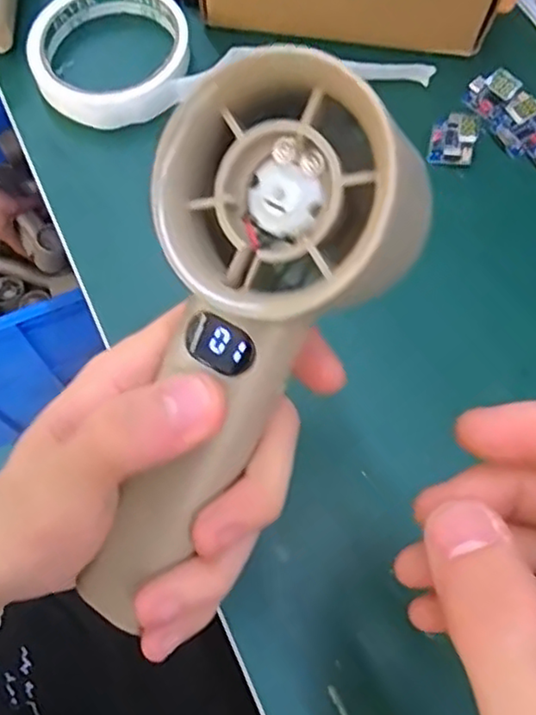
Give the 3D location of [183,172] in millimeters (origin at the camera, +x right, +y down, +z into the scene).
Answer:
(-21, -45, 160)

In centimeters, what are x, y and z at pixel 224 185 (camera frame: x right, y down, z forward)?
(-1.1, -4.1, 15.8)

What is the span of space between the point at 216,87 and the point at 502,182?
0.809 ft

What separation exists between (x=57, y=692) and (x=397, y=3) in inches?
16.87

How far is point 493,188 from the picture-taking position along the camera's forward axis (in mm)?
358

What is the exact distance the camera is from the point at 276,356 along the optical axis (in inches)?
6.77

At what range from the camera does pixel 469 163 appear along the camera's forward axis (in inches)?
14.15

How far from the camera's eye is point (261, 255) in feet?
0.517

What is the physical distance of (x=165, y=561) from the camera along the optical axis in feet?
0.594

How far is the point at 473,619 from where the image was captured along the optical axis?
0.135 metres

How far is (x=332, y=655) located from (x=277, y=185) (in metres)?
0.197

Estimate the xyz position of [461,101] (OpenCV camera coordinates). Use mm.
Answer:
(105, -140, 374)

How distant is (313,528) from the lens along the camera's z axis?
0.918 ft

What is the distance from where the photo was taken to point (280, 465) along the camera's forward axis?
0.183m

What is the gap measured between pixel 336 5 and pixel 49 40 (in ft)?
0.550

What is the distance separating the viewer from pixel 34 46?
0.374 metres
